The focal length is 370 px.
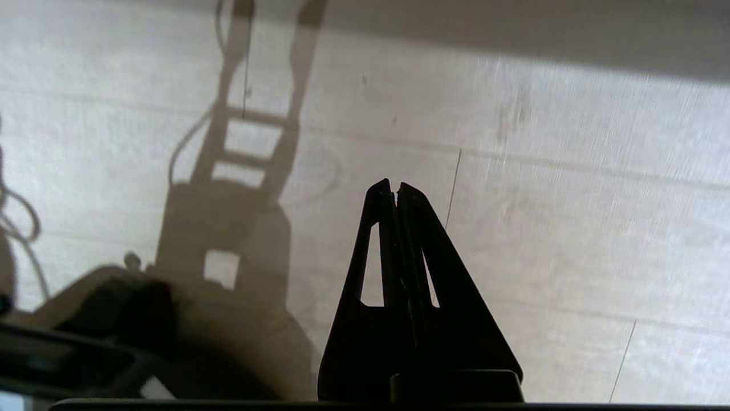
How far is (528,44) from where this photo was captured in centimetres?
45.1

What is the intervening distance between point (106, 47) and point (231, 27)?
172 mm

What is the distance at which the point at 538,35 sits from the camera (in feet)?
1.47

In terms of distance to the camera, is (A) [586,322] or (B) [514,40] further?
(A) [586,322]

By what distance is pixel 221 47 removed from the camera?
1.559 ft

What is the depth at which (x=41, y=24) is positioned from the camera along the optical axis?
0.48 metres

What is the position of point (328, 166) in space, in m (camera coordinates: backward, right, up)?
(-0.500, -0.050, 0.053)

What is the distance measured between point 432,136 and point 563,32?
7.85 inches

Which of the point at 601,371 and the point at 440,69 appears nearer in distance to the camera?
the point at 440,69

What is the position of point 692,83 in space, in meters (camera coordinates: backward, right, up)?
(-0.448, 0.403, 0.151)

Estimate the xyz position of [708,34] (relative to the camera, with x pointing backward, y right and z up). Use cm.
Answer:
(-43.5, 41.0, 20.4)

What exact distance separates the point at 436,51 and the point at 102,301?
0.51 metres

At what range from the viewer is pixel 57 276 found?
0.56 m

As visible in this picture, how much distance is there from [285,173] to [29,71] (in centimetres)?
37.1

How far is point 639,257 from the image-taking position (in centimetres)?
50.0

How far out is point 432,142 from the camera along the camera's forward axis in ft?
1.59

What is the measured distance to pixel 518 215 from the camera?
0.50 metres

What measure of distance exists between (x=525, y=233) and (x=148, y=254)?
21.38 inches

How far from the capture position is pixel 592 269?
507 mm

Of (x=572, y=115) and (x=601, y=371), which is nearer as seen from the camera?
(x=572, y=115)

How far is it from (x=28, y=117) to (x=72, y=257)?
20.7cm
